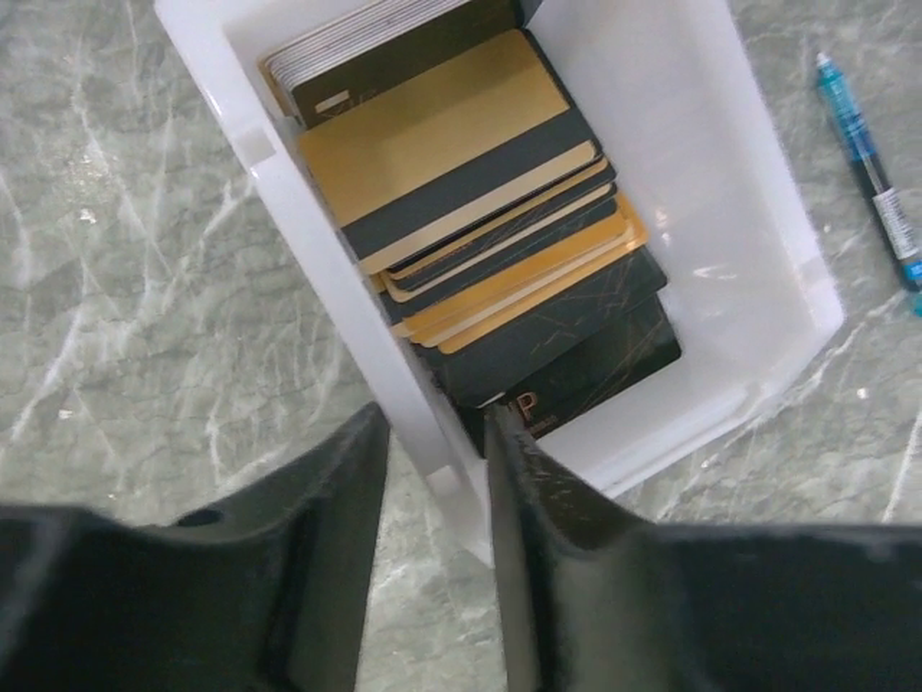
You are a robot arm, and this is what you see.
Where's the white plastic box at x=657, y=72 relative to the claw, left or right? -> right
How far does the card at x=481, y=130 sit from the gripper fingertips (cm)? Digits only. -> 9.7
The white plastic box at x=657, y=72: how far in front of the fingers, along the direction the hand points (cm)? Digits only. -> 8.3
